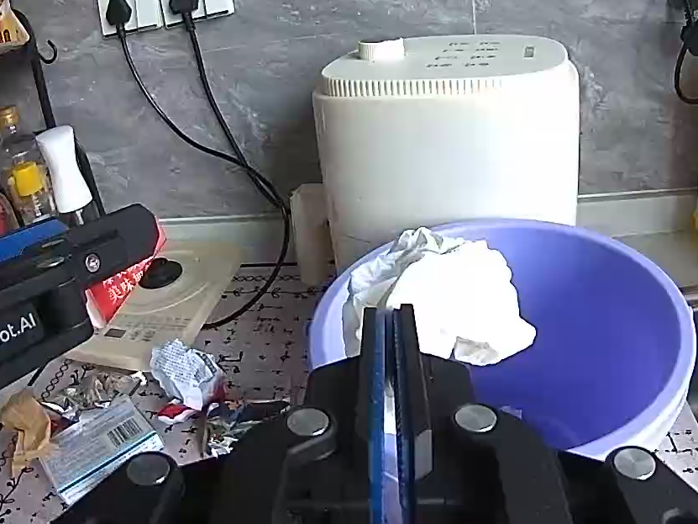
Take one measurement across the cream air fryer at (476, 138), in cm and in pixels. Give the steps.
True size ≈ 18.9 cm
Edges: (321, 160), (579, 124)
Apparent size = sqrt((579 - 321)^2 + (160 - 124)^2) = 260 px
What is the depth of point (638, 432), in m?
0.17
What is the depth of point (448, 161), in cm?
33.5
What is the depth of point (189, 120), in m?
0.59
